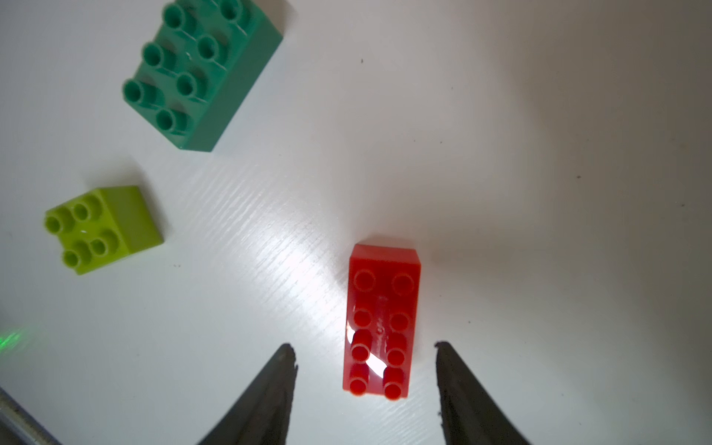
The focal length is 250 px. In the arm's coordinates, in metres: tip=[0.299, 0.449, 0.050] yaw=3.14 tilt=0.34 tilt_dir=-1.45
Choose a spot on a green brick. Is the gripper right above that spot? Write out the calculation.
Green brick: pixel (208, 53)
Spot straight below the gripper: (361, 337)
Offset right in the picture ≈ -0.064 m
Offset up in the picture ≈ 0.113 m
Picture right, in the arm's axes = (cos(yaw), sin(yaw)) = (cos(3.14), sin(3.14)) = (-1.000, 0.002)
Picture up, in the arm's axes = (-sin(yaw), cos(yaw)) = (-0.002, -1.000)
Move = offset right · picture right + offset up · picture up = -0.064 · (-1.000, 0.002) + 0.113 · (-0.002, -1.000) = (0.064, -0.113) m
Target = tip + move = (0.299, 0.449) + (0.064, -0.113) = (0.363, 0.336) m
Distance to move = √(0.064² + (-0.113)²) = 0.130 m
Lined up (within 0.02 m)? 0.130 ≥ 0.02, so no
